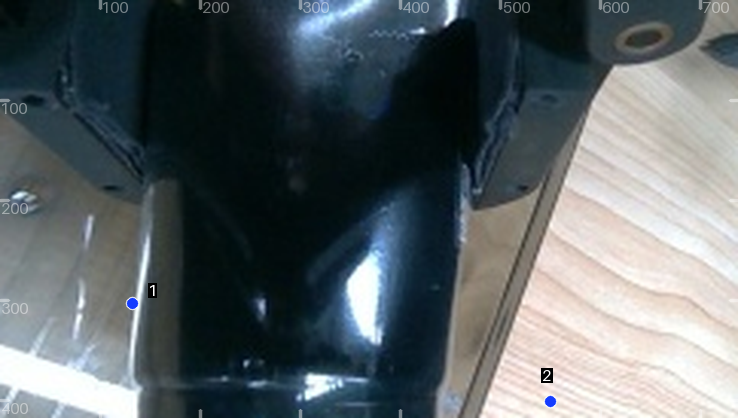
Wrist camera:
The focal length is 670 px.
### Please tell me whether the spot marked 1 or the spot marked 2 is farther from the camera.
The spot marked 2 is deeper.

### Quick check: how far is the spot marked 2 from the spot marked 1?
Somewhere around 13.1 cm.

